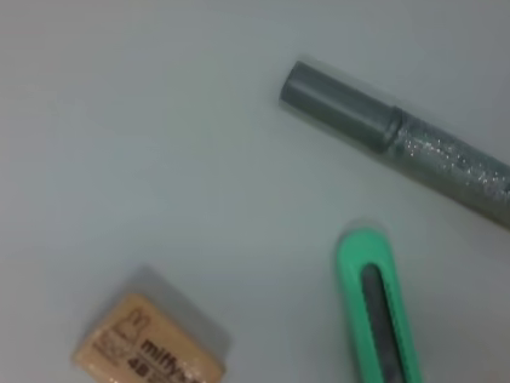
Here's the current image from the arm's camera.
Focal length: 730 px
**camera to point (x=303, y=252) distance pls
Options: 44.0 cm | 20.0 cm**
20.0 cm

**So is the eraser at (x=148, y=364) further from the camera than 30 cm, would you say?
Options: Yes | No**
No

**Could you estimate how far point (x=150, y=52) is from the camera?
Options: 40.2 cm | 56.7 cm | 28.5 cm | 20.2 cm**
20.2 cm

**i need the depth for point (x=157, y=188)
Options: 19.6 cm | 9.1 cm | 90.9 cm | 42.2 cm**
19.6 cm

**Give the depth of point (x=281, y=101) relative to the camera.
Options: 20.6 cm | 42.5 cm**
20.6 cm

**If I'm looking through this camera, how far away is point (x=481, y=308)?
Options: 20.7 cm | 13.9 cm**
20.7 cm

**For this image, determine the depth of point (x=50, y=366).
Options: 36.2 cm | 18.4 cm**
18.4 cm

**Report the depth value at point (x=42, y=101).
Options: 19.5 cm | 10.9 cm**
19.5 cm

